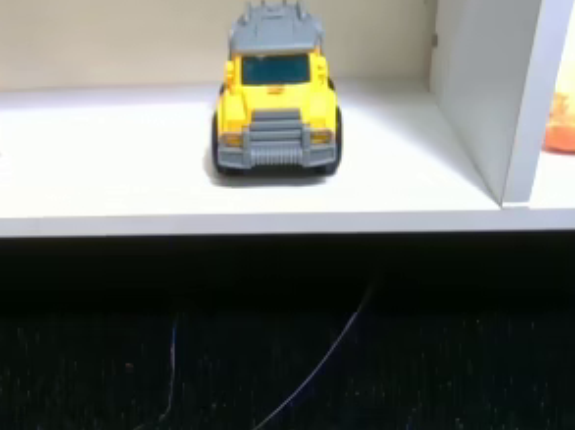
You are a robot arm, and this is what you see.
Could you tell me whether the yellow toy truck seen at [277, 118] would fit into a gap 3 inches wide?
Yes.
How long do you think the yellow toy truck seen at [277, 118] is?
3.3 inches.
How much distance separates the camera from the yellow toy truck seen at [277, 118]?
12.1 inches.
